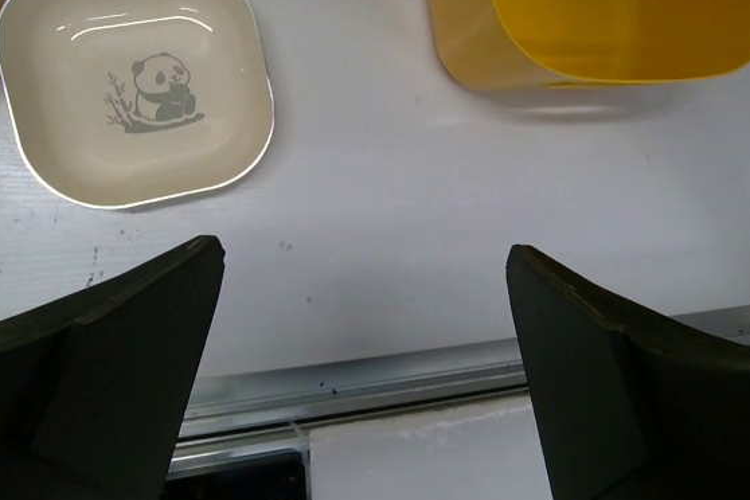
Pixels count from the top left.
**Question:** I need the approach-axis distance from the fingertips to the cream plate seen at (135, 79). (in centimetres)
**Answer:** 18.6 cm

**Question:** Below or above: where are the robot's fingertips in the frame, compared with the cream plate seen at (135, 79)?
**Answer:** below

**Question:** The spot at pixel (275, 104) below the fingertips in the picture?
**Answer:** no

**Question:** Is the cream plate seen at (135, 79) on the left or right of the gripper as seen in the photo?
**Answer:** left

